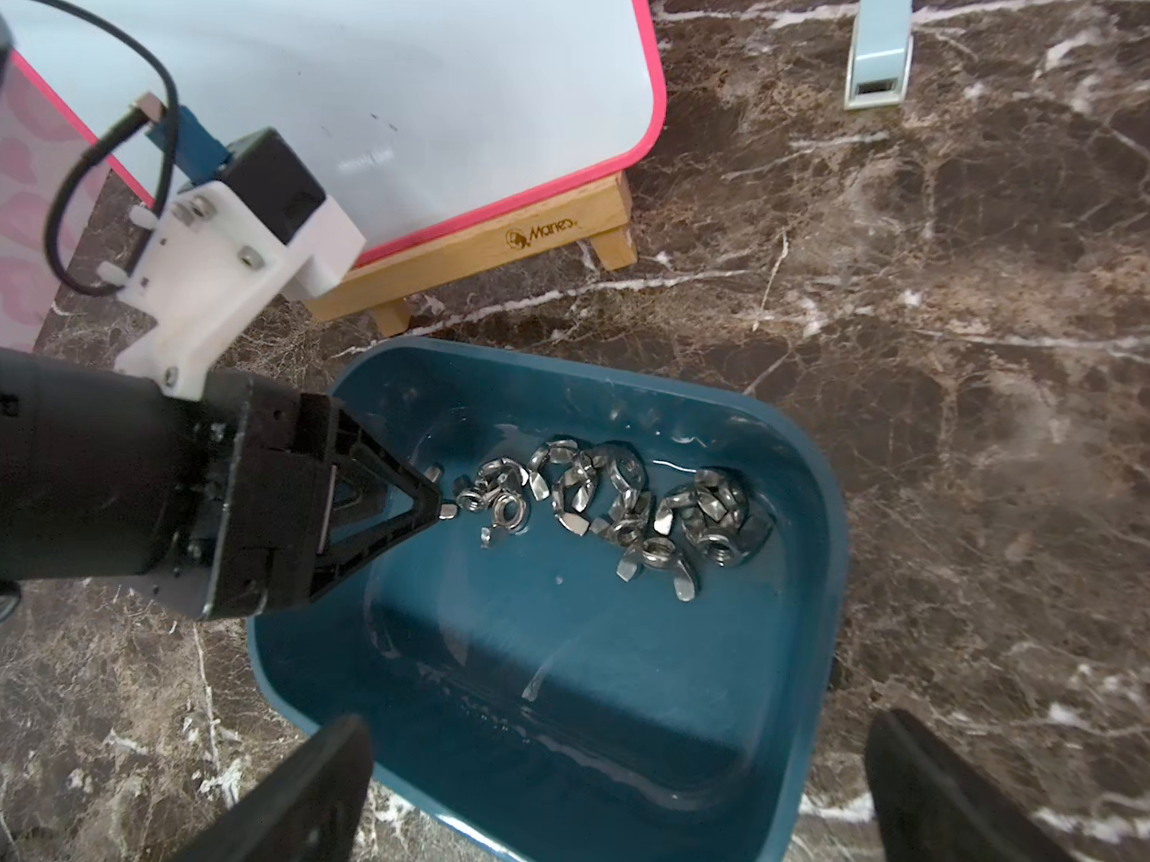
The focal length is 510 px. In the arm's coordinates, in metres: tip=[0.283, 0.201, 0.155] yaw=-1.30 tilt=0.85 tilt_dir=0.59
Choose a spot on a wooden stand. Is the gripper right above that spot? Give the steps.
Wooden stand: pixel (586, 212)
Going straight down, the gripper lands at: (723, 690)
Offset right in the image ≈ -0.043 m
Offset up in the image ≈ 0.197 m
Image right, in the arm's axes = (cos(yaw), sin(yaw)) = (cos(-1.30), sin(-1.30)) = (0.267, -0.964)
Image up, in the arm's axes = (-sin(yaw), cos(yaw)) = (0.964, 0.267)
Move = offset right * image right + offset up * image up = -0.043 * (0.267, -0.964) + 0.197 * (0.964, 0.267) = (0.178, 0.094) m
New position = tip + move = (0.283, 0.201) + (0.178, 0.094) = (0.461, 0.295) m
Distance to move = sqrt(0.178^2 + 0.094^2) = 0.201 m
Lined up (within 0.02 m)? 0.201 >= 0.02, so no
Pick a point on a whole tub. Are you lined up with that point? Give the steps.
Whole tub: pixel (591, 718)
Going straight down, the gripper lands at: (723, 690)
Offset right in the image ≈ -0.061 m
Offset up in the image ≈ -0.013 m
Image right, in the arm's axes = (cos(yaw), sin(yaw)) = (cos(-1.30), sin(-1.30)) = (0.267, -0.964)
Image up, in the arm's axes = (-sin(yaw), cos(yaw)) = (0.964, 0.267)
Move = offset right * image right + offset up * image up = -0.061 * (0.267, -0.964) + (-0.013) * (0.964, 0.267) = (-0.029, 0.055) m
New position = tip + move = (0.283, 0.201) + (-0.029, 0.055) = (0.254, 0.256) m
Distance to move = sqrt((-0.029)^2 + 0.055^2) = 0.062 m
Lined up (within 0.02 m)? 0.062 >= 0.02, so no
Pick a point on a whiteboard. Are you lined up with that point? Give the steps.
Whiteboard: pixel (448, 107)
Going straight down, the gripper lands at: (723, 690)
Offset right in the image ≈ -0.094 m
Offset up in the image ≈ 0.233 m
Image right, in the arm's axes = (cos(yaw), sin(yaw)) = (cos(-1.30), sin(-1.30)) = (0.267, -0.964)
Image up, in the arm's axes = (-sin(yaw), cos(yaw)) = (0.964, 0.267)
Move = offset right * image right + offset up * image up = -0.094 * (0.267, -0.964) + 0.233 * (0.964, 0.267) = (0.200, 0.153) m
New position = tip + move = (0.283, 0.201) + (0.200, 0.153) = (0.483, 0.354) m
Distance to move = sqrt(0.200^2 + 0.153^2) = 0.252 m
Lined up (within 0.02 m)? 0.252 >= 0.02, so no
